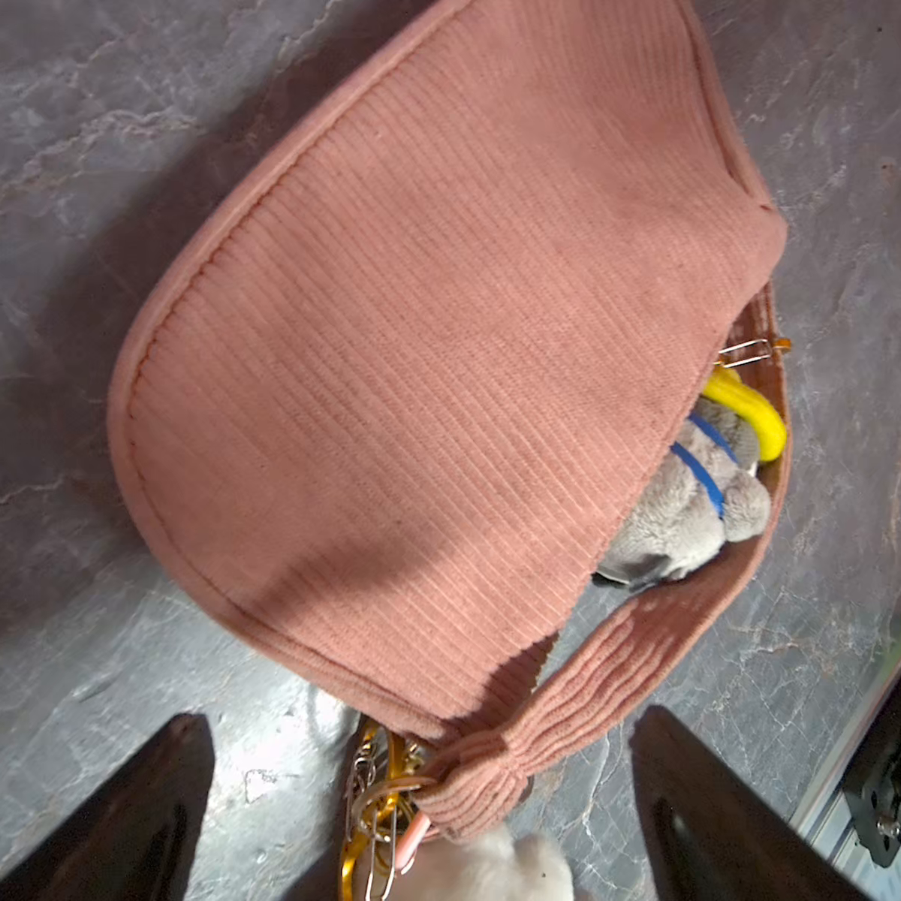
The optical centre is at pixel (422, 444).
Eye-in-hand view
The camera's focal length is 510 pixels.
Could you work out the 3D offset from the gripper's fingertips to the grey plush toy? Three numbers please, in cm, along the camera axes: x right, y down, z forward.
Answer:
(8.1, -3.3, 5.8)
